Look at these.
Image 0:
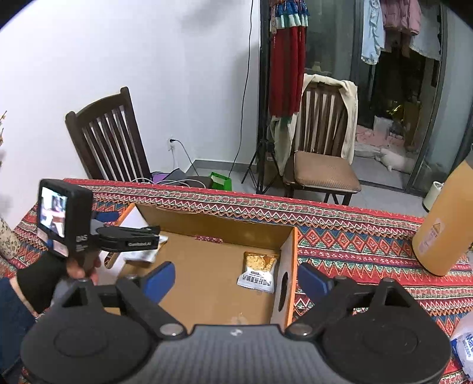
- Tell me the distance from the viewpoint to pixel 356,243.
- About 41.9 cm.
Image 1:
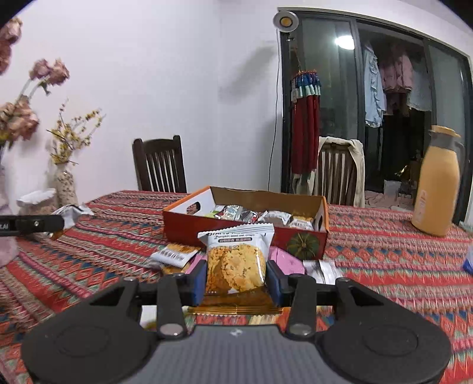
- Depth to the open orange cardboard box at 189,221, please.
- About 41.9 cm.
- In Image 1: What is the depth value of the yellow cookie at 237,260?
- About 12.5 cm.
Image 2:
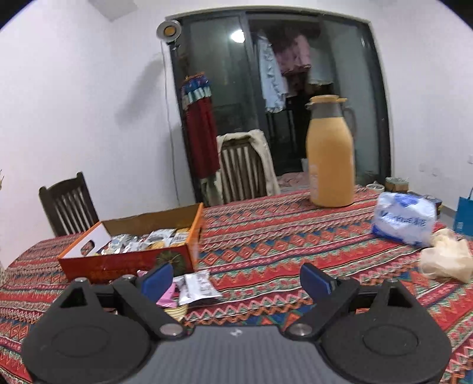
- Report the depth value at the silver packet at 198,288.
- About 31.4 cm.
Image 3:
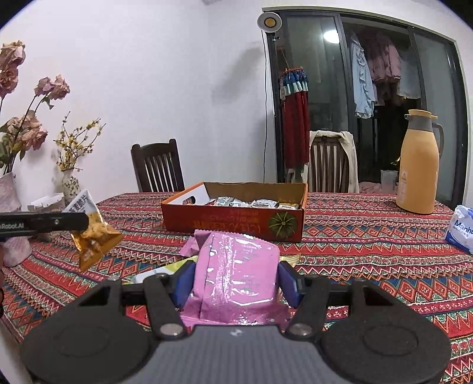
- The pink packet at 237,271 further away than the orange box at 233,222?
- No.
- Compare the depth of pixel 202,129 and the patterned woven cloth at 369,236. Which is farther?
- Pixel 202,129.
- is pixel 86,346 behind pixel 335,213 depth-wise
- No.
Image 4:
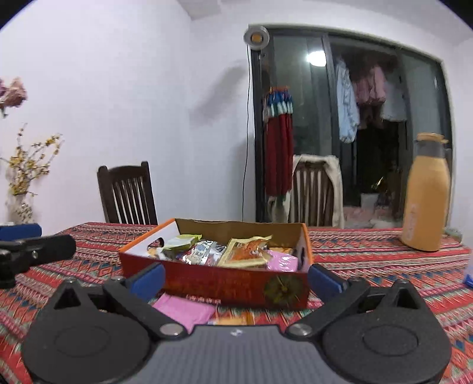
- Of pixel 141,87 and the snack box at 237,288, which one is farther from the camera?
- Pixel 141,87.
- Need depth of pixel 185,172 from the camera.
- About 183.7 cm.
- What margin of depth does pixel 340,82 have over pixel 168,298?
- About 165.3 cm.
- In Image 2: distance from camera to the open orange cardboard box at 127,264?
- About 36.0 cm.
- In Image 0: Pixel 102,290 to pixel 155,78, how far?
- About 143.9 cm.
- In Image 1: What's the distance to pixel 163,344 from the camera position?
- About 4.8 cm.
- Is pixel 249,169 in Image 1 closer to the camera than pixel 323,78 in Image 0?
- No.
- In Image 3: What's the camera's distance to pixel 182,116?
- About 147.5 cm.
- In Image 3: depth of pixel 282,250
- About 39.9 cm.
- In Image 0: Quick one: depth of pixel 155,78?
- About 111.7 cm.
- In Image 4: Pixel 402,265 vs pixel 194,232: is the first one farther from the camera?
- No.
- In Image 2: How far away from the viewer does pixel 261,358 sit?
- About 4.5 cm.
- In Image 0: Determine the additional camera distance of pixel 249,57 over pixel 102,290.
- About 124.9 cm.
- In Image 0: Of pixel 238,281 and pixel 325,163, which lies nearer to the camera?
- Pixel 238,281.
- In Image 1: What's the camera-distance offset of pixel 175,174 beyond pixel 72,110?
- About 71.0 cm.
